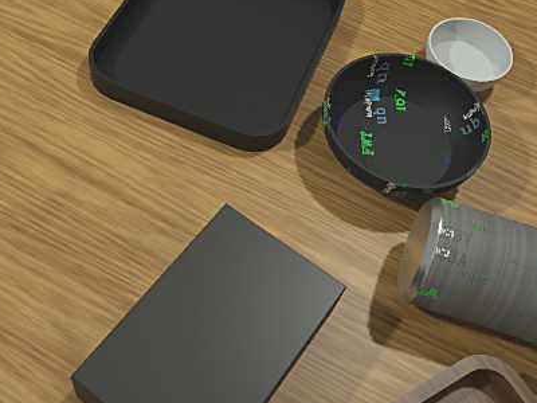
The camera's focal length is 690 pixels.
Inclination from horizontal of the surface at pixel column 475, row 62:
0 degrees
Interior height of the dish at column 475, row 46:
19 mm
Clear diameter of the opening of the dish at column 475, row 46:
62 mm
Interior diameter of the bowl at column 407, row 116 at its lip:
110 mm
